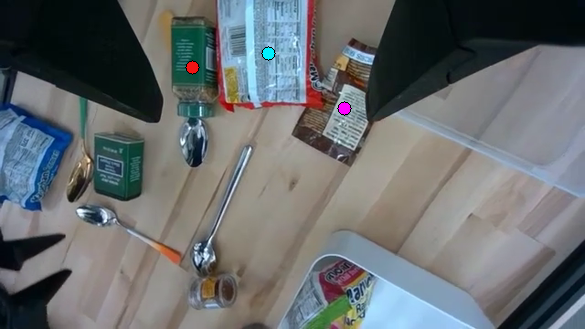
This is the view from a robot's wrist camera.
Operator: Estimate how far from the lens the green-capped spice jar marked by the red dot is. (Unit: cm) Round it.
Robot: That's 32 centimetres.
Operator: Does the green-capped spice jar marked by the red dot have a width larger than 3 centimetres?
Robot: yes
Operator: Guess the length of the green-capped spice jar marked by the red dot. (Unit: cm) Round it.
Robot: I'd guess 11 centimetres.
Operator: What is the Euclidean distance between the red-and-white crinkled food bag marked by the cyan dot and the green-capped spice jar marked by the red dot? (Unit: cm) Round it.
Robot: My estimate is 9 centimetres.
